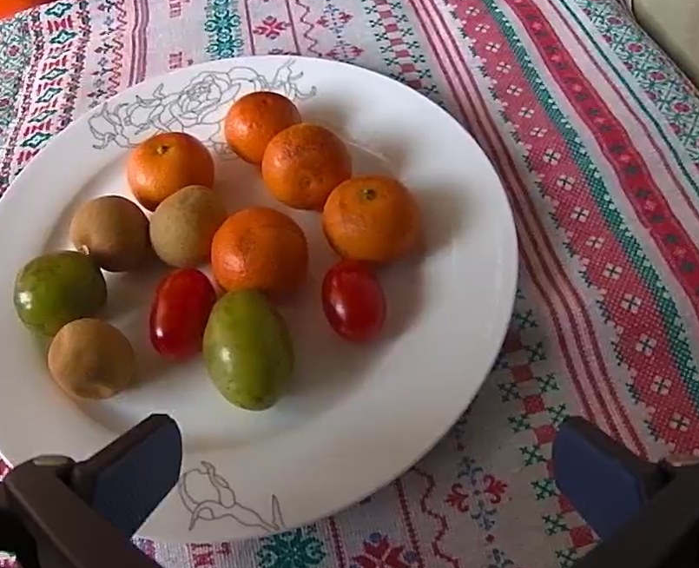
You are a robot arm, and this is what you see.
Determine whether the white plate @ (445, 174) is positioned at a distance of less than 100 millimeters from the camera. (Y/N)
N

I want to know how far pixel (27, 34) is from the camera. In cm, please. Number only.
32.3

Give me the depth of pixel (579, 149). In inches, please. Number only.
9.6

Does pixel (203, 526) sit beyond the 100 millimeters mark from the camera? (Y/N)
Y

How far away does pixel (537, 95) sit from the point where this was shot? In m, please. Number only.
0.269

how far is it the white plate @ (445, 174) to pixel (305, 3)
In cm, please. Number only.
14.8

